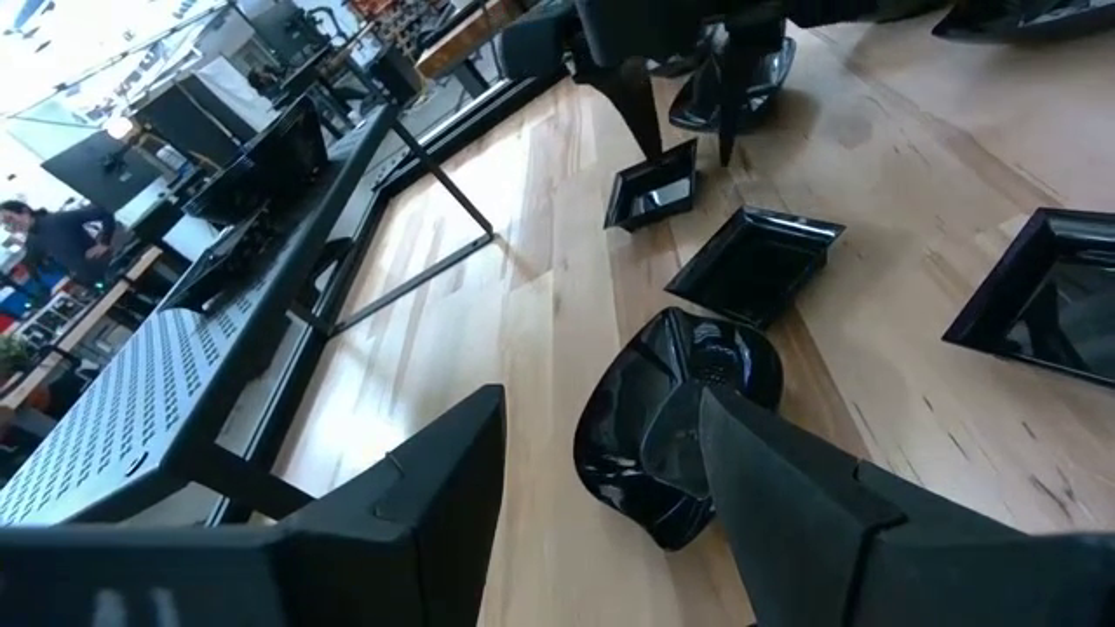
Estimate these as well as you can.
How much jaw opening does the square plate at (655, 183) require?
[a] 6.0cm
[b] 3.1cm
[a]
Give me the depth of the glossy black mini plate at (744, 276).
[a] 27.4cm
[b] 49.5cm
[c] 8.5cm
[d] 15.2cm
[a]
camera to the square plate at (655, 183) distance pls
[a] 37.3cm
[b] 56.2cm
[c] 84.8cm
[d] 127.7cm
[a]
